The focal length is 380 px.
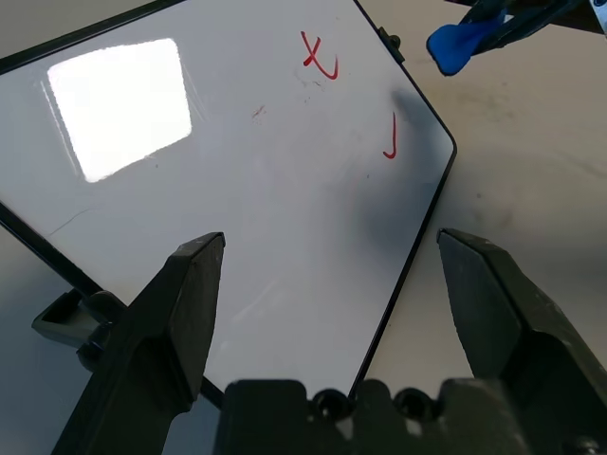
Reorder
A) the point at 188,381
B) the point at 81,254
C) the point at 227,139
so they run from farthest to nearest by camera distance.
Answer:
the point at 227,139 > the point at 81,254 > the point at 188,381

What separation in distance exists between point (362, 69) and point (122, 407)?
275 millimetres

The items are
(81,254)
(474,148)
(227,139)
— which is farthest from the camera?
(474,148)

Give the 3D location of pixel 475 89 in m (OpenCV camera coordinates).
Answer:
(0.199, -0.162, 0.428)

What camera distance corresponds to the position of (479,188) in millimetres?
306

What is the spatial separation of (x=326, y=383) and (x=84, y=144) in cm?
14.8

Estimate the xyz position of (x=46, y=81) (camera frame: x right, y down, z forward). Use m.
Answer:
(-0.100, -0.058, 0.144)

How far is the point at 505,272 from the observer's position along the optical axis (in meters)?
0.088

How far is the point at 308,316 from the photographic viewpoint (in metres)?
0.185

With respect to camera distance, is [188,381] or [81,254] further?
[81,254]

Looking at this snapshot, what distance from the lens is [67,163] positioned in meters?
0.140

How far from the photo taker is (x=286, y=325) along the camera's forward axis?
176 millimetres

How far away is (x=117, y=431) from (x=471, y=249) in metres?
0.089

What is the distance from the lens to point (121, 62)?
165 mm

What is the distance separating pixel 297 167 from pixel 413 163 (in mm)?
116

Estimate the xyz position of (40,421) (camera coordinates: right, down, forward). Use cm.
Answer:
(-11.7, 8.5, 16.4)

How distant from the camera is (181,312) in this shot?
8.4 cm

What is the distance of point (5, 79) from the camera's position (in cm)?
13.5

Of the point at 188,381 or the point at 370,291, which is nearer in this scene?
the point at 188,381

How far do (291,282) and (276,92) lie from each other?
0.368 ft

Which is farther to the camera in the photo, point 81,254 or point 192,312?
point 81,254

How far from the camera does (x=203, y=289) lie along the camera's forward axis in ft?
0.330

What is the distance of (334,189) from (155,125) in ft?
0.346
